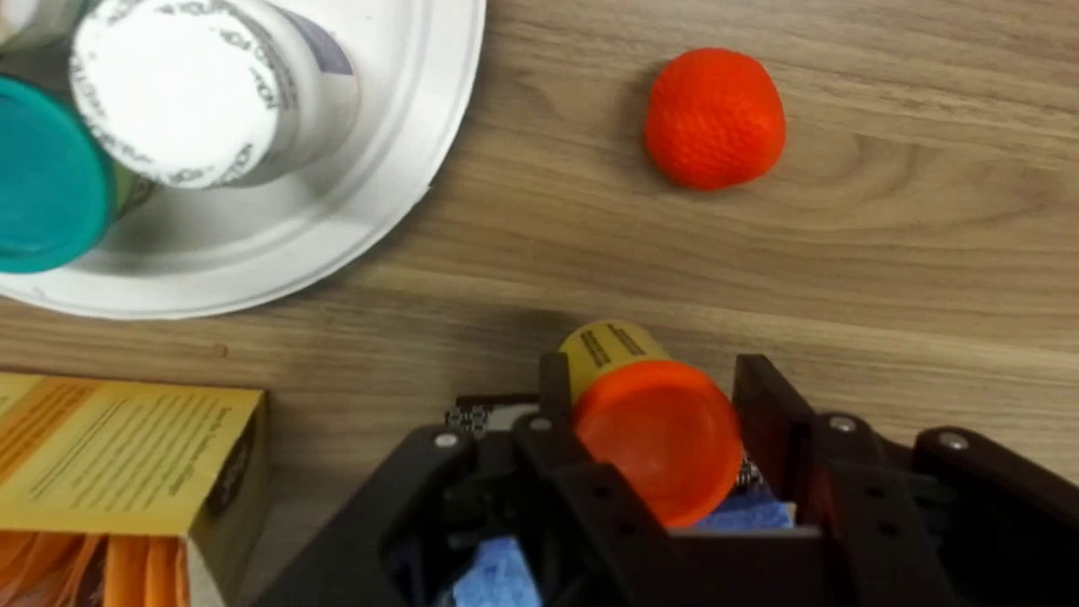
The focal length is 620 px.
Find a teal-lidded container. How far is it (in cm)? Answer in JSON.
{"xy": [47, 181], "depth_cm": 15.8}
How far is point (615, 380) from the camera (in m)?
0.160
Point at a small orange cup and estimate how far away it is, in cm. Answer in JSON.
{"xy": [662, 439], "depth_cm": 16.5}
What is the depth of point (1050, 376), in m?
0.291
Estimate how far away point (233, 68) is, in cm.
12.6
